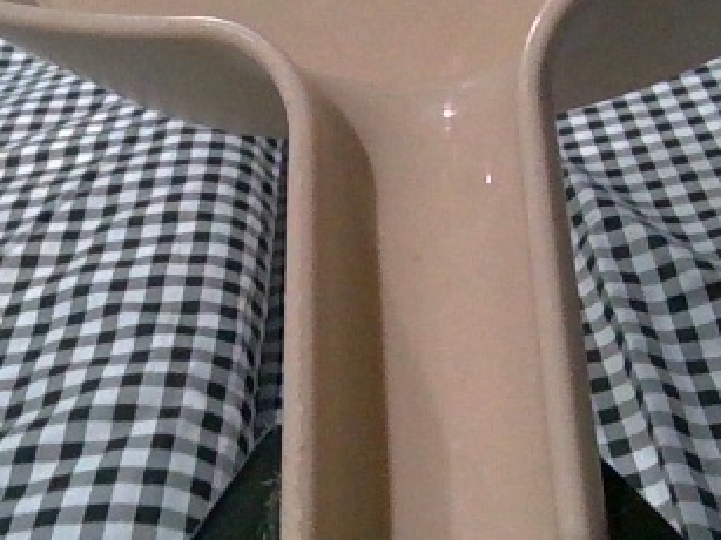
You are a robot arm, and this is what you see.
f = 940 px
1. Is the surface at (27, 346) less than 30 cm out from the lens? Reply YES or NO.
NO
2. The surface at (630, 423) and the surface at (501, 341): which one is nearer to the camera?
The surface at (501, 341)
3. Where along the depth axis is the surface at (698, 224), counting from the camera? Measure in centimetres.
~56.1 cm
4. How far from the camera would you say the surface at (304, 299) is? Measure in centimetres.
~9.2 cm
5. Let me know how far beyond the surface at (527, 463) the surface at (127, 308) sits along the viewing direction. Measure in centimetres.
~42.1 cm
